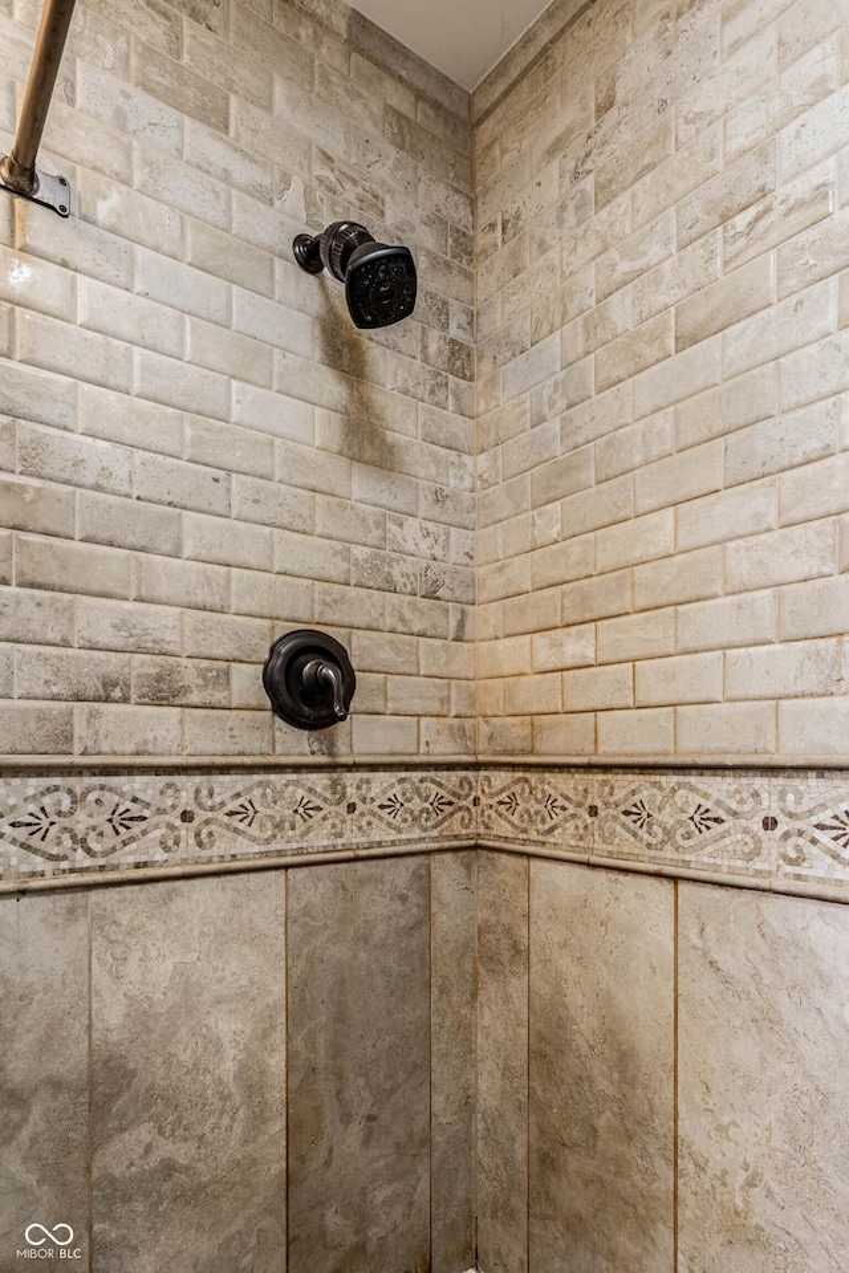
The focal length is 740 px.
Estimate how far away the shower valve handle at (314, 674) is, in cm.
135.0
